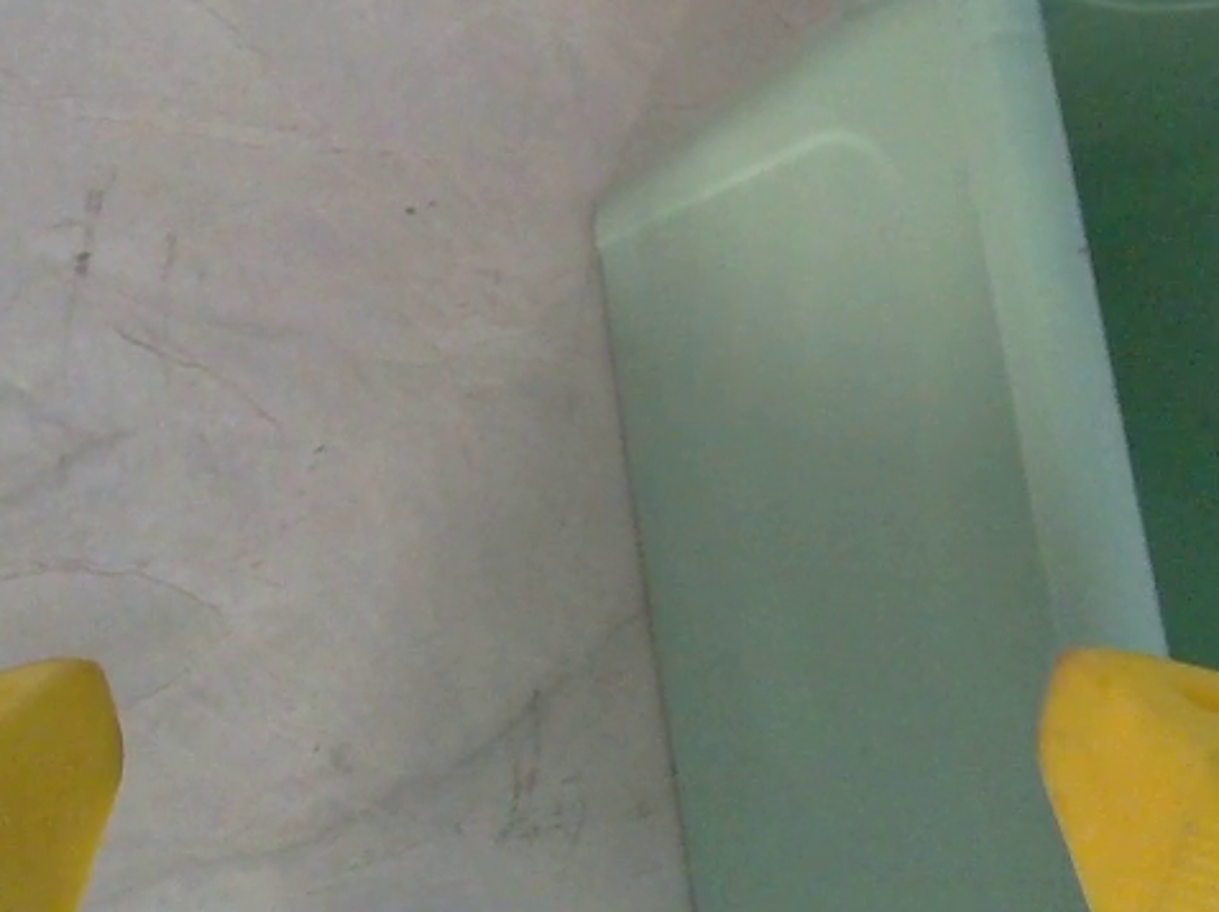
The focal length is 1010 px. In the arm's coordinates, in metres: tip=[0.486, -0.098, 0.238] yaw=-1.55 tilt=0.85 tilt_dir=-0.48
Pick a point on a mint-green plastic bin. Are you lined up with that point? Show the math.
Mint-green plastic bin: pixel (1005, 323)
Going straight down, the gripper lands at: (197, 634)
Error right in the image ≈ 0.101 m
Error up in the image ≈ 0.056 m
Image right, in the arm's axes = (cos(yaw), sin(yaw)) = (cos(-1.55), sin(-1.55)) = (0.021, -1.000)
Image up, in the arm's axes = (-sin(yaw), cos(yaw)) = (1.000, 0.021)
Move = error right × image right + error up × image up = 0.101 × (0.021, -1.000) + 0.056 × (1.000, 0.021) = (0.058, -0.100) m
Target = tip + move = (0.486, -0.098) + (0.058, -0.100) = (0.544, -0.198) m
Distance to move = √(0.058² + (-0.100)²) = 0.116 m
Lined up (within 0.02 m)? 0.116 ≥ 0.02, so no
